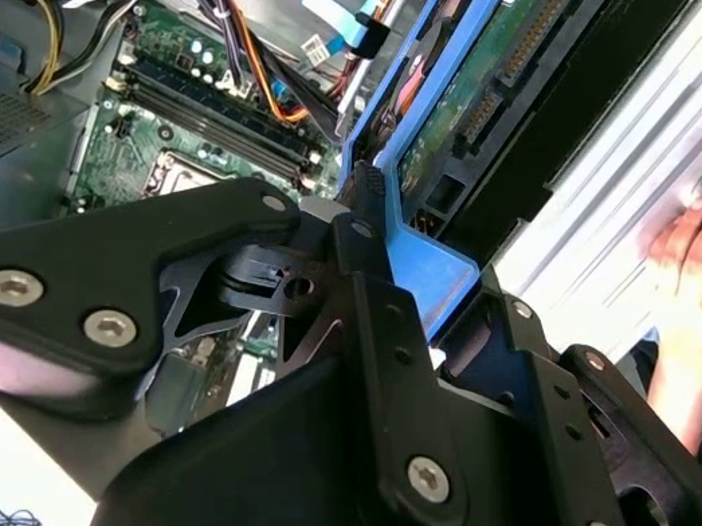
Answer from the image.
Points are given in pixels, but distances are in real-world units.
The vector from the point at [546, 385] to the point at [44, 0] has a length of thirty-seven centimetres.
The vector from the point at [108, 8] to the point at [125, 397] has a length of thirty-seven centimetres.
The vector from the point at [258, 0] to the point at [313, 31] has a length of four centimetres.
